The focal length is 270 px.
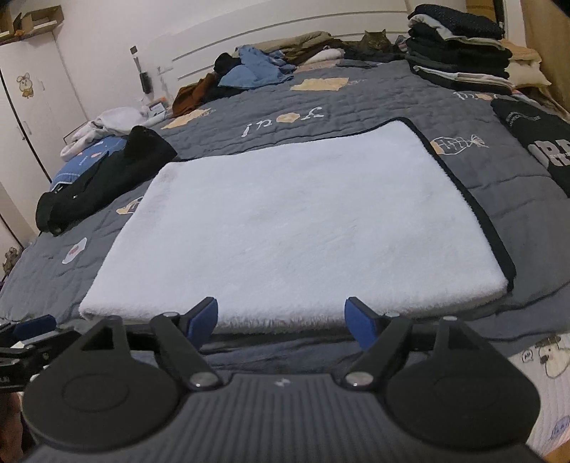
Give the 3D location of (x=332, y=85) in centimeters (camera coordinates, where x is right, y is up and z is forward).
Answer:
(16.8, 52.1, 77.8)

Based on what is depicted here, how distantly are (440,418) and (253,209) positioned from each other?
0.270 m

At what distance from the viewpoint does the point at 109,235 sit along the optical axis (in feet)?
1.303

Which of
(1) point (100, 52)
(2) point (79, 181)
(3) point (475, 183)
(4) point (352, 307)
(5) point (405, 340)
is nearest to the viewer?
(5) point (405, 340)

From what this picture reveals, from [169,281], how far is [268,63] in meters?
1.178

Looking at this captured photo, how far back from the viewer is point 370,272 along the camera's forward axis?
0.203 meters

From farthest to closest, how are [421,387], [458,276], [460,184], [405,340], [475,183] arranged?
[475,183] → [460,184] → [458,276] → [405,340] → [421,387]

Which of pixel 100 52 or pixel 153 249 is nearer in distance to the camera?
pixel 153 249

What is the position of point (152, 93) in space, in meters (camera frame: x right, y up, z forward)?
(-1.063, 1.192, 1.729)

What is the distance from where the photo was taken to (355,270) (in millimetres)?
208

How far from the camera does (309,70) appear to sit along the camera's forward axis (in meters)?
1.102

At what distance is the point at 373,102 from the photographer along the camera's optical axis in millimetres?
546

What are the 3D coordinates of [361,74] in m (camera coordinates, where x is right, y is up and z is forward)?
(0.300, 0.634, 0.843)

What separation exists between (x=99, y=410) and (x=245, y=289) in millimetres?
179

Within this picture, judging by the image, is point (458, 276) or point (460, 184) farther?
point (460, 184)

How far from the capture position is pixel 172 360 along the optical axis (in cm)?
6.3

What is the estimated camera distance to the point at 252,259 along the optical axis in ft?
0.782

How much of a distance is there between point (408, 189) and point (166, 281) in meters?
0.263

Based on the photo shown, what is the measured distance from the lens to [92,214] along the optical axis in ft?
1.635

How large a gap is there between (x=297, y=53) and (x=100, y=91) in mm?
1797

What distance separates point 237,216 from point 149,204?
166 mm

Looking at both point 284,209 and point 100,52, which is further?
point 100,52

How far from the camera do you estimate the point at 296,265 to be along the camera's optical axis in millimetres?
224
